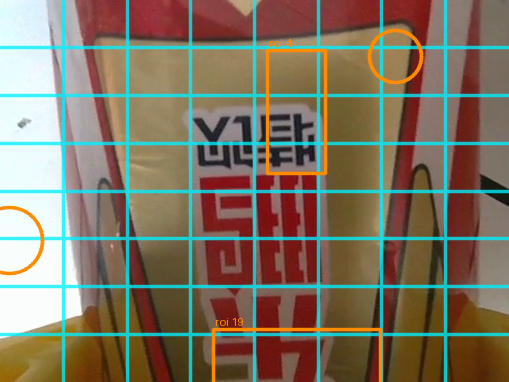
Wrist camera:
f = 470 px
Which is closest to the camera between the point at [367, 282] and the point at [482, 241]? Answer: the point at [367, 282]
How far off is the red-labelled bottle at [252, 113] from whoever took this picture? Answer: 61 mm
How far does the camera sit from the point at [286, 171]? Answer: 61 mm
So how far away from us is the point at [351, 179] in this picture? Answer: 62 mm
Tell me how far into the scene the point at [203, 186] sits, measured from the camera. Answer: 62 mm
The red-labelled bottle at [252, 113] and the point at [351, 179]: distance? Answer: 16 mm
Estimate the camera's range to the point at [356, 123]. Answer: 61 mm
